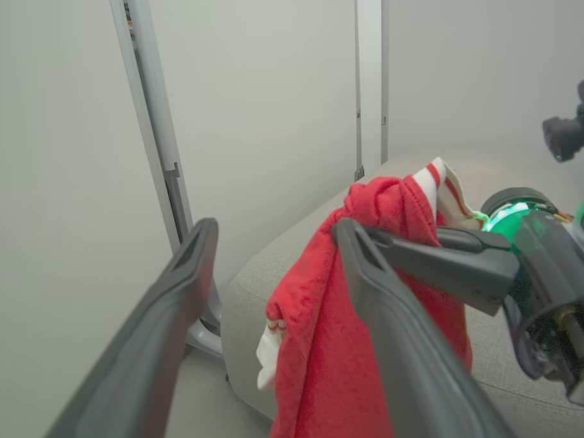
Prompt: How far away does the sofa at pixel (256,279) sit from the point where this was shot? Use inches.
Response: 20.5 in

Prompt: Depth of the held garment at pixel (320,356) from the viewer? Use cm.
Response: 16.1 cm

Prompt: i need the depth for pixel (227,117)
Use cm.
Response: 78.0 cm

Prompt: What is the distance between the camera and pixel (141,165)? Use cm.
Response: 61.4 cm

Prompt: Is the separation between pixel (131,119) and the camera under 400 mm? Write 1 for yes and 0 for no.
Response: 0

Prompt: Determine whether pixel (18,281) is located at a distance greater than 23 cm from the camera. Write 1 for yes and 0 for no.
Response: 1

